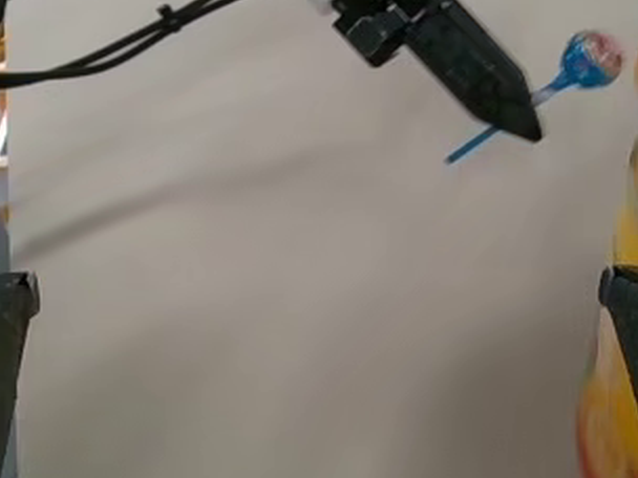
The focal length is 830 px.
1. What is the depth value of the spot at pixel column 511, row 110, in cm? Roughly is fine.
About 35 cm from the camera.
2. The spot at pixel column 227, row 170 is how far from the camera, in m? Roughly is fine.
Close to 0.45 m.
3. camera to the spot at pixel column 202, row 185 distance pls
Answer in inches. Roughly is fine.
17 in, roughly.
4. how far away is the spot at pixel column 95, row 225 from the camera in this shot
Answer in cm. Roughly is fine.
42 cm.
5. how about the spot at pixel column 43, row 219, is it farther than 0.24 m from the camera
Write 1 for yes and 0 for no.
1
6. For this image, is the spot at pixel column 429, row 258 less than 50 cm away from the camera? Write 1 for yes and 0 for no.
1
